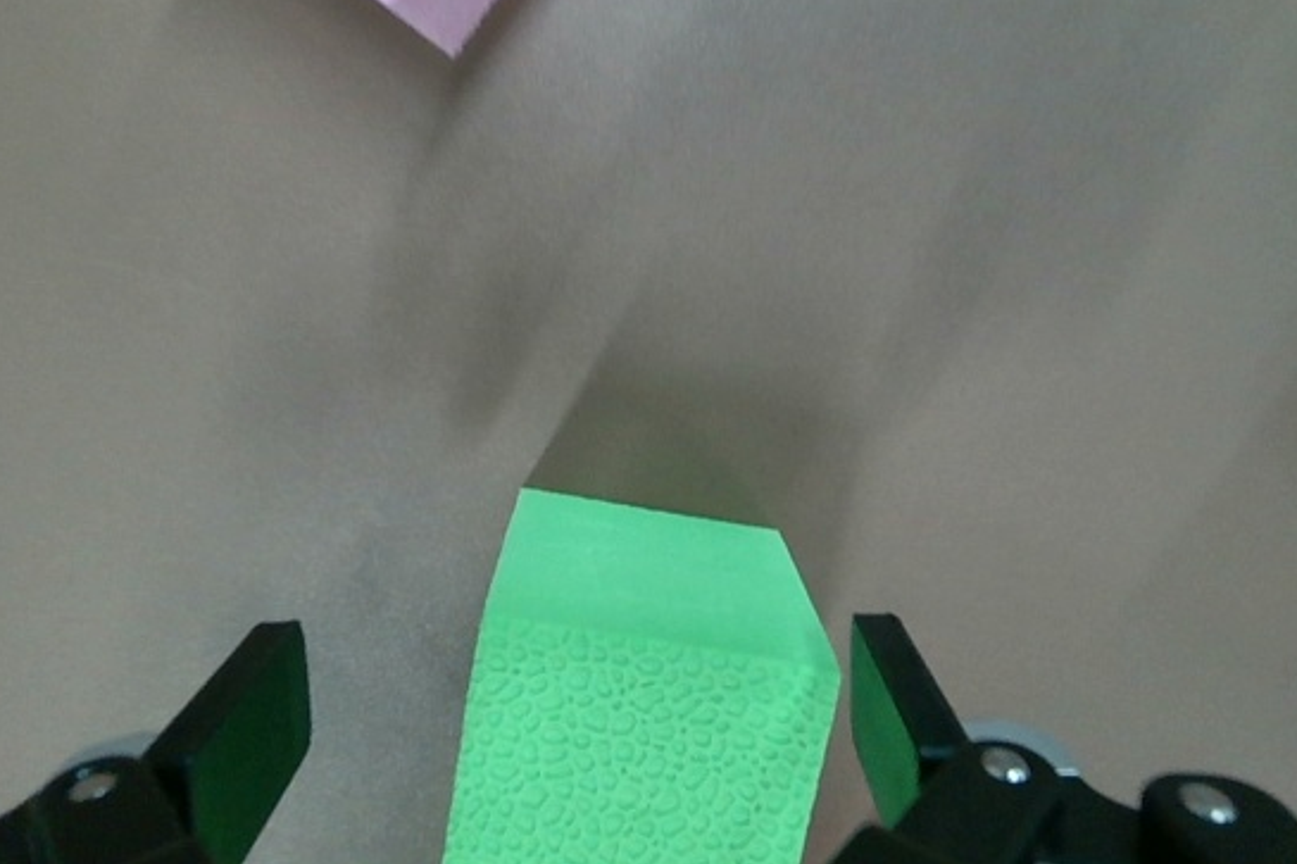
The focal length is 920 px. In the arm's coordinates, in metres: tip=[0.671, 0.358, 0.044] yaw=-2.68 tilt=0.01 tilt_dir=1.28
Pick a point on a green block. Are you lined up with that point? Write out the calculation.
Green block: at (636, 700)
Spot straight below the gripper: (580, 634)
Gap right in the image ≈ 0.010 m
Gap up in the image ≈ -0.005 m
Image right, in the arm's axes = (cos(yaw), sin(yaw)) = (cos(-2.68), sin(-2.68)) = (-0.895, -0.445)
Image up, in the arm's axes = (-sin(yaw), cos(yaw)) = (0.445, -0.895)
Move = gap right × image right + gap up × image up = 0.010 × (-0.895, -0.445) + (-0.005) × (0.445, -0.895) = (-0.011, 0.000) m
New position = tip + move = (0.671, 0.358) + (-0.011, 0.000) = (0.660, 0.358) m
Length of the move = √((-0.011)² + 0.000²) = 0.011 m
Lined up (within 0.02 m)? 0.011 < 0.02, so yes
